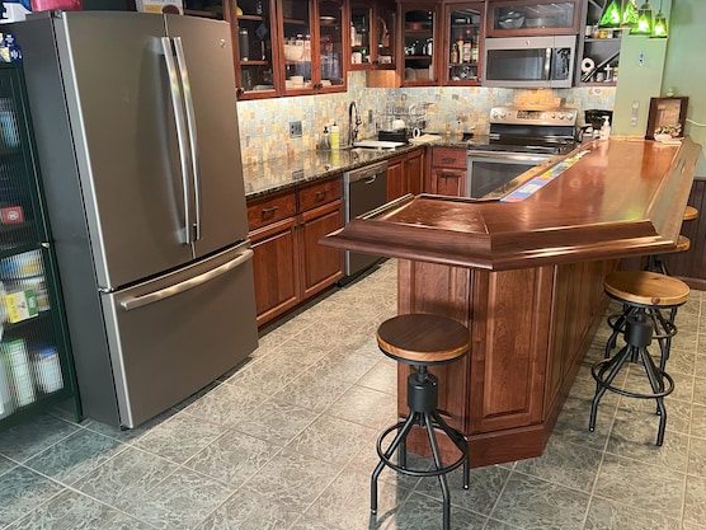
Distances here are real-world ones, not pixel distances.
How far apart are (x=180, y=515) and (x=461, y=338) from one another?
1.28 metres

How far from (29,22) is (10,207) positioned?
0.79 metres

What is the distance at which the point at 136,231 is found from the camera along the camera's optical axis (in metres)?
2.65

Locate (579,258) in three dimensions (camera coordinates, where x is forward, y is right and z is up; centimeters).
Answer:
(200, 77, 2)

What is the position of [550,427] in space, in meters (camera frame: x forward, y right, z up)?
(2.71, 0.91, -0.75)

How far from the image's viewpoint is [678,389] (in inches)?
123

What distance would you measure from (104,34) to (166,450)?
71.5 inches

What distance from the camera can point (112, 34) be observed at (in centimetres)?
243

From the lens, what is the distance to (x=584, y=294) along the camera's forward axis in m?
3.01

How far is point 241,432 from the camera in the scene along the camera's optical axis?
2.84 m

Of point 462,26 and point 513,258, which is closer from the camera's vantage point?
point 513,258

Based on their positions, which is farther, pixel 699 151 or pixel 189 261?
pixel 699 151

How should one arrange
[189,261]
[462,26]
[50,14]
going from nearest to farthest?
1. [50,14]
2. [189,261]
3. [462,26]

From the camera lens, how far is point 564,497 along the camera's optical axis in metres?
2.34

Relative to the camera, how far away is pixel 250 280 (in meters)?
3.40

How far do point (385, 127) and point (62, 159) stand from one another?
407 cm

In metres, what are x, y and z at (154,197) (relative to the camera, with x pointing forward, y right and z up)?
(2.69, -0.90, 0.31)

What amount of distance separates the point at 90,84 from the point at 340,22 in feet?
9.39

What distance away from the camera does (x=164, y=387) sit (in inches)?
115

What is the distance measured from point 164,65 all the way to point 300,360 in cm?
180

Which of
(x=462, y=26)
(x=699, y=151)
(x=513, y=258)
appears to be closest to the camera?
(x=513, y=258)

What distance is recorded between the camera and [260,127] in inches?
176

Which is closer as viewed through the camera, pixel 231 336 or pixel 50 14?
pixel 50 14
